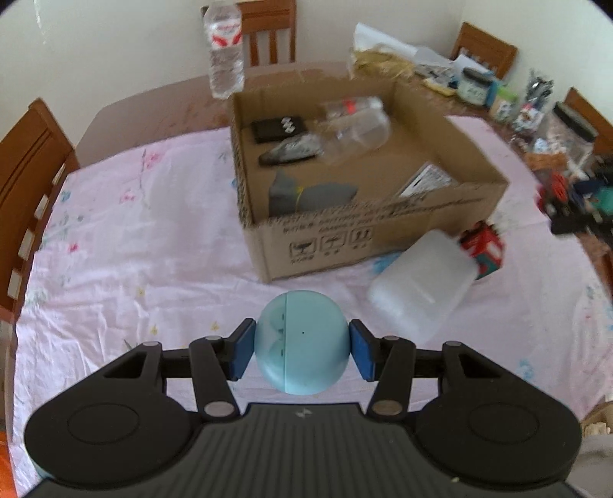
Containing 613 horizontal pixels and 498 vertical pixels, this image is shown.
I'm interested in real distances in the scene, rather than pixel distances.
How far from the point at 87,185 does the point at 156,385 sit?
391 mm

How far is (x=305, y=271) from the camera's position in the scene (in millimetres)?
241

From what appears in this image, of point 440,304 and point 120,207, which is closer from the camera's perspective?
point 440,304

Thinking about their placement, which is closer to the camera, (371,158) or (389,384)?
(389,384)

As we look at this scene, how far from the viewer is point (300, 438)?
0.050 metres

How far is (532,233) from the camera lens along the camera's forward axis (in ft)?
0.927

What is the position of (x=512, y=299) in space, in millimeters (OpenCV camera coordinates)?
(213, 43, 233)

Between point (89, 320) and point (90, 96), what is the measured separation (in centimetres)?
128.3

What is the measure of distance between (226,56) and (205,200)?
289 mm

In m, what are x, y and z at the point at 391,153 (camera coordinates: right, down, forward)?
(0.111, -0.131, 0.330)

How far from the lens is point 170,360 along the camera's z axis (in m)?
0.091

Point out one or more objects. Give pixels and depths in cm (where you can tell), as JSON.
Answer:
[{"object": "round light-blue case", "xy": [302, 340], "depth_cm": 13.0}, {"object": "frosted plastic tub", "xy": [417, 283], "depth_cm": 20.0}, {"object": "clear bottle", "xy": [353, 122]}, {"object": "red carton", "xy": [482, 249], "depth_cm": 20.4}, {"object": "open cardboard box", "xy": [383, 226], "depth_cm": 21.6}, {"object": "water bottle", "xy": [224, 50]}]

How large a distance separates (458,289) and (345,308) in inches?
3.69

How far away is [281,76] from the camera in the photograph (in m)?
0.507

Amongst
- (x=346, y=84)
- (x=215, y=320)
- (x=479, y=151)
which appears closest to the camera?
(x=215, y=320)

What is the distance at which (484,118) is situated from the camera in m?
0.454

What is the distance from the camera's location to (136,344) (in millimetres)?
203

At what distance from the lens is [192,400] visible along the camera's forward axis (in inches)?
7.27
